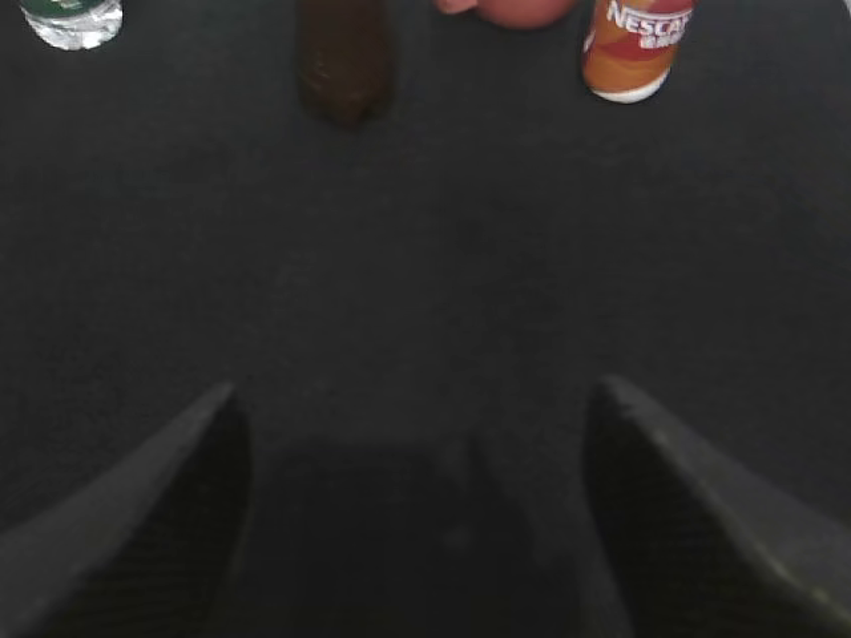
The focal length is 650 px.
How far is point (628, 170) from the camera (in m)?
0.374
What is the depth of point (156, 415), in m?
0.295
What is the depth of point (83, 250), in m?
0.339
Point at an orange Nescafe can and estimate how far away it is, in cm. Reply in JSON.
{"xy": [634, 51], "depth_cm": 38.2}
